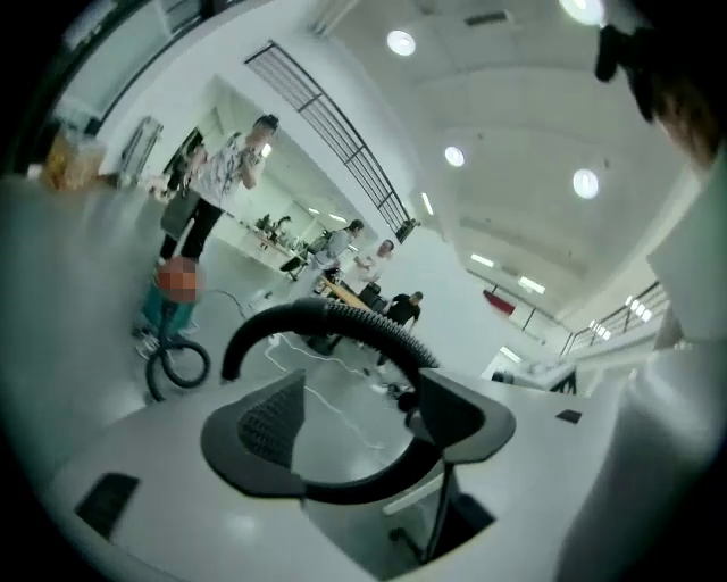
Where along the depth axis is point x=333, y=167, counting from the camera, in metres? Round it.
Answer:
Point x=333, y=167 sits about 3.39 metres away.
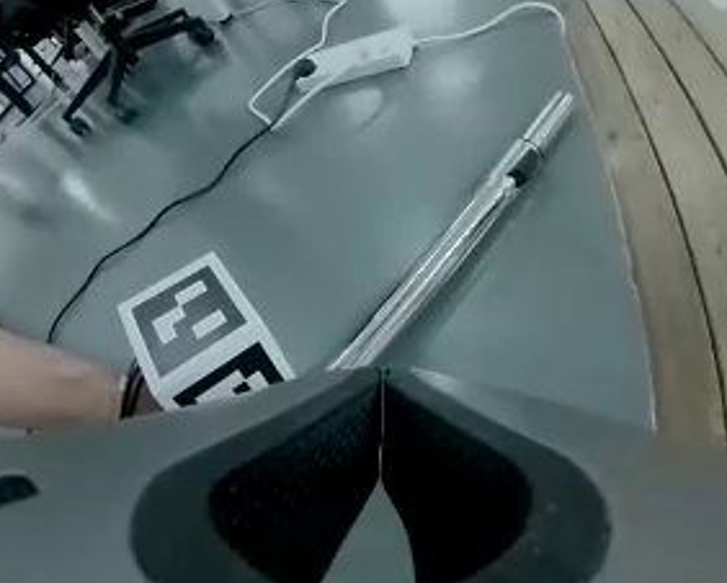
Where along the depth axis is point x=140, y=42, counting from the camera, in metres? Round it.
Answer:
Point x=140, y=42 sits about 1.07 metres away.
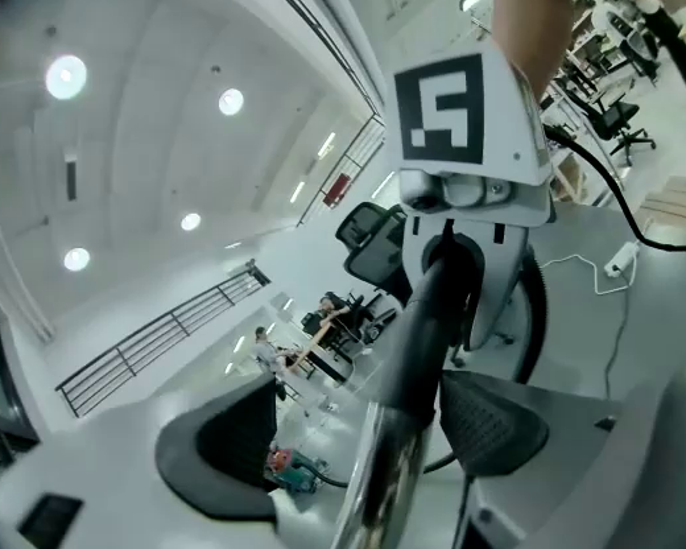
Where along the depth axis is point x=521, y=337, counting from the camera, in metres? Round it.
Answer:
Point x=521, y=337 sits about 0.89 metres away.
